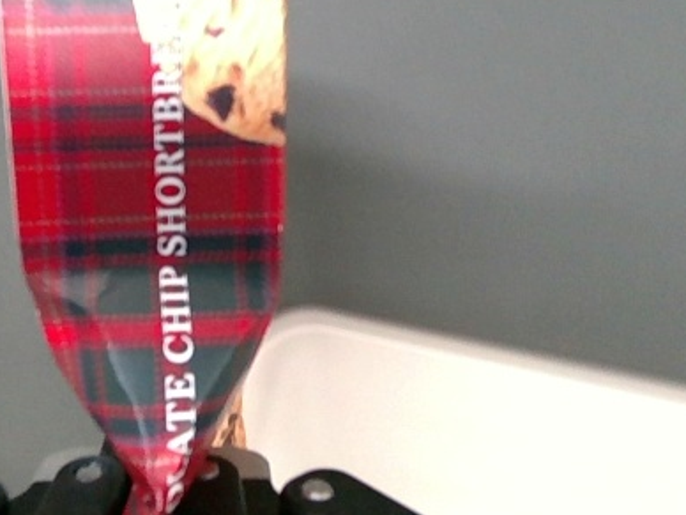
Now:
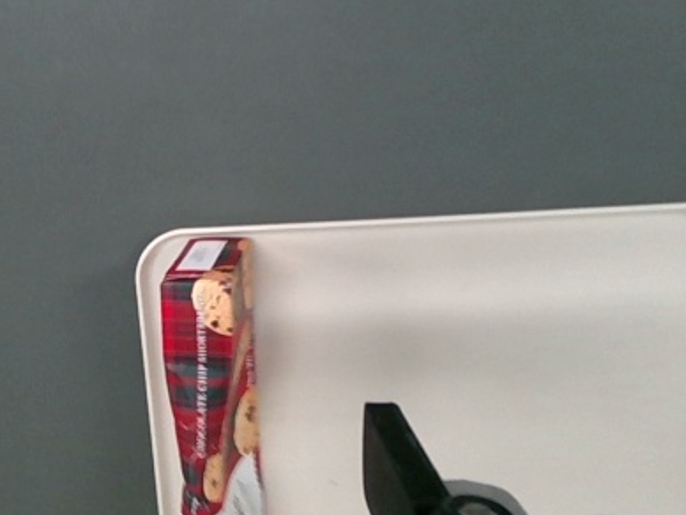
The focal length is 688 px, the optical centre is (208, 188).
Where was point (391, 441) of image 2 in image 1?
on the gripper
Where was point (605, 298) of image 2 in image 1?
out of view
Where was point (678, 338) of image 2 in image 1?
out of view
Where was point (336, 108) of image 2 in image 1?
[599, 331]
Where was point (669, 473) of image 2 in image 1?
out of view
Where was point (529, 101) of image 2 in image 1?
out of view
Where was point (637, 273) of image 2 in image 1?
out of view
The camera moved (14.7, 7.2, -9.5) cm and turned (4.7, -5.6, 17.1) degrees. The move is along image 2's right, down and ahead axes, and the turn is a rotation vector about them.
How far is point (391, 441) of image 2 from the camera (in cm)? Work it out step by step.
Match in image 1: it moves with the camera, so can't triangulate
Depth by eye ≈ 12.7 cm
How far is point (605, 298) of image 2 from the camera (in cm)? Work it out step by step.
Match in image 1: out of view, so can't triangulate
Depth by eye ≈ 38.2 cm
